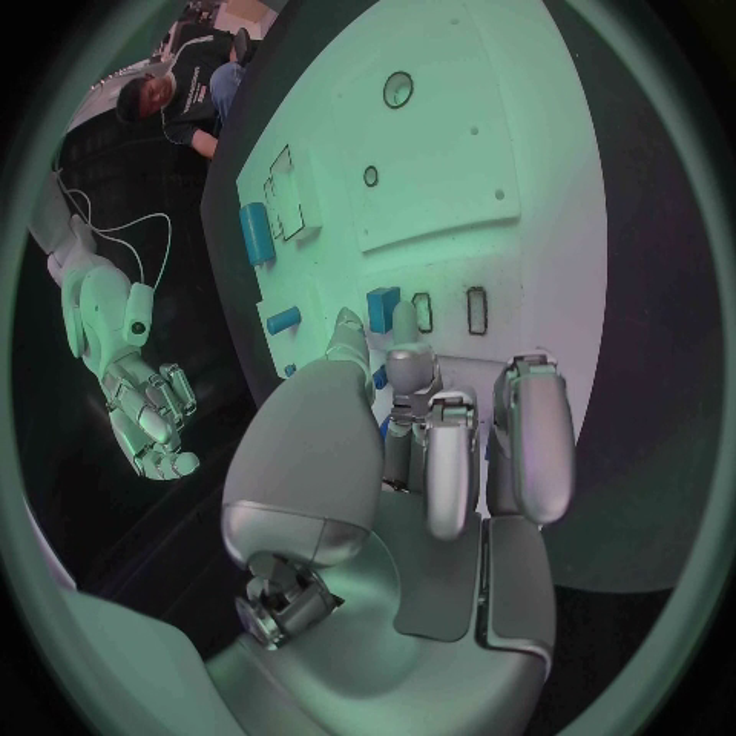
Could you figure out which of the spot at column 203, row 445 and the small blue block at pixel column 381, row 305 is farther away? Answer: The spot at column 203, row 445
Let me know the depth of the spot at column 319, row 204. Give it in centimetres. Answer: 16.2 cm
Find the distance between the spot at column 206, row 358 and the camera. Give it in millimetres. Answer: 854 mm
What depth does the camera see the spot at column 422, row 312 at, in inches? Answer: 5.3 in
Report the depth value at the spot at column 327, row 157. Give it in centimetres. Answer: 13.8 cm
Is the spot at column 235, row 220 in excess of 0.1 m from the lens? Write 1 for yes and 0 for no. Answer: 1
